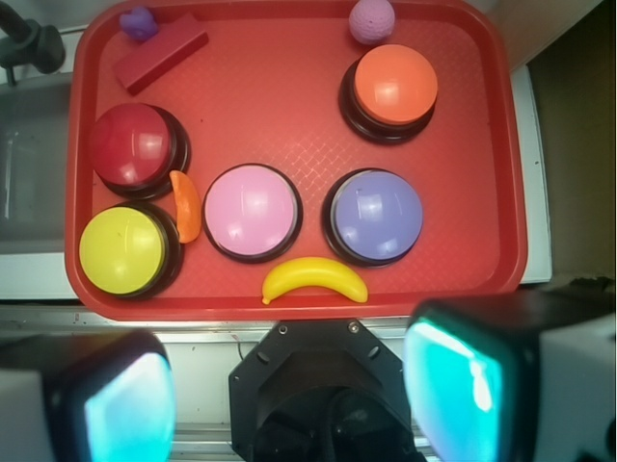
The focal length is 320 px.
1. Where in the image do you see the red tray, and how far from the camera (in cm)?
(281, 115), 30 cm
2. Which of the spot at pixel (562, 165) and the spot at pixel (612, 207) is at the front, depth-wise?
The spot at pixel (612, 207)
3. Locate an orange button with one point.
(393, 84)
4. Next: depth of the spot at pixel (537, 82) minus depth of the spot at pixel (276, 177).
5 cm
